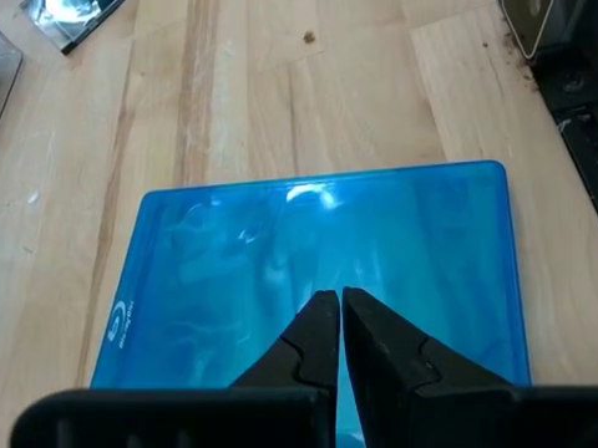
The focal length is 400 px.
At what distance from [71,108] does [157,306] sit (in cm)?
18.7

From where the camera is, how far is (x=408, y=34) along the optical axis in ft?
0.69

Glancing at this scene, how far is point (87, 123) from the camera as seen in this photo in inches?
10.74

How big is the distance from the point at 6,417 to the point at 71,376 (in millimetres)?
39

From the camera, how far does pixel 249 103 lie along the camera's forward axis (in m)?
0.23

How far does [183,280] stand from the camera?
18.4 cm

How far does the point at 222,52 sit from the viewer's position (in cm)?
25.6

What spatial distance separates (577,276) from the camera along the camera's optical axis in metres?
0.14

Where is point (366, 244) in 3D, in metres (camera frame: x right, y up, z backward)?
(0.027, -0.008, -0.161)

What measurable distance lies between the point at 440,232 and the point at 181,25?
0.24 meters

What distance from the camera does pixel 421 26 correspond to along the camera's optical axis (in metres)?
0.21

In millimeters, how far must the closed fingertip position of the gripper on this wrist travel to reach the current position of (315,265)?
55

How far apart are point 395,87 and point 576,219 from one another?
9.9cm

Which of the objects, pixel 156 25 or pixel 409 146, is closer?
pixel 409 146

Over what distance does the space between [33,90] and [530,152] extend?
1.148 feet

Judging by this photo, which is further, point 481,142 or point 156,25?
point 156,25

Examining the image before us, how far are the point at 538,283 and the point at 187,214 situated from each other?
0.15m

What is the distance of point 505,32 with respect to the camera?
189 mm

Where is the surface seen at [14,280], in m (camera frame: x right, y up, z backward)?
(-0.165, -0.033, -0.231)

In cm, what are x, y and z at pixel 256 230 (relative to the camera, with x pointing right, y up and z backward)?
(-1.9, -0.3, -18.2)

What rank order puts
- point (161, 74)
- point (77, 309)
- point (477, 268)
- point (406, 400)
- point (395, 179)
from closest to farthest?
point (406, 400) → point (477, 268) → point (395, 179) → point (77, 309) → point (161, 74)

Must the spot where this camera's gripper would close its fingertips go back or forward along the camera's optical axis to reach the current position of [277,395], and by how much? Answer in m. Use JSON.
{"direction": "back", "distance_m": 0.074}

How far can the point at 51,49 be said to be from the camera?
1.105 feet

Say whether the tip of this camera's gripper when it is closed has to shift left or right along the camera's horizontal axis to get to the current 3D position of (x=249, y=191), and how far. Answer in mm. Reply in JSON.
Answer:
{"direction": "left", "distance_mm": 33}

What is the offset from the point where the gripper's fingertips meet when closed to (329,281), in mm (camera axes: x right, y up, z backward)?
(2, -3, -51)

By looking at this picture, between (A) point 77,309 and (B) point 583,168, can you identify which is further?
(A) point 77,309

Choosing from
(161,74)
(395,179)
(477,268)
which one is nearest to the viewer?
(477,268)
